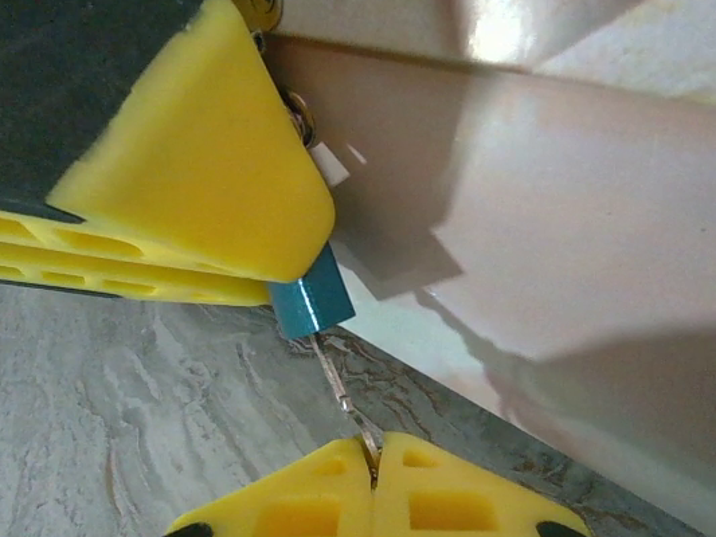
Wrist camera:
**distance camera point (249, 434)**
Maybe 17.0 cm.

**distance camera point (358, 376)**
Maybe 17.3 cm.

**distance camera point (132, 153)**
Maybe 6.2 cm.

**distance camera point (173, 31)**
Maybe 6.5 cm.

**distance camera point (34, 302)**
Maybe 24.1 cm.

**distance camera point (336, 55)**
Maybe 8.7 cm.

